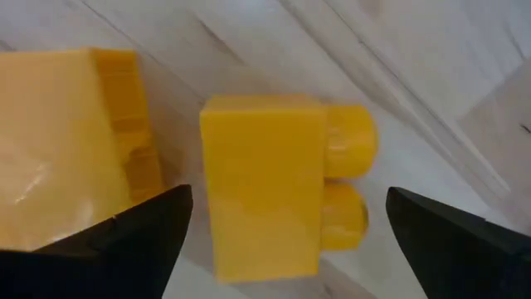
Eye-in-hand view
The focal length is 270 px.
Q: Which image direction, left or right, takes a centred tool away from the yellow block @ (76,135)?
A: Right
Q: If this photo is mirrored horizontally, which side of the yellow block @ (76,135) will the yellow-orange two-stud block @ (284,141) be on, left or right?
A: Left
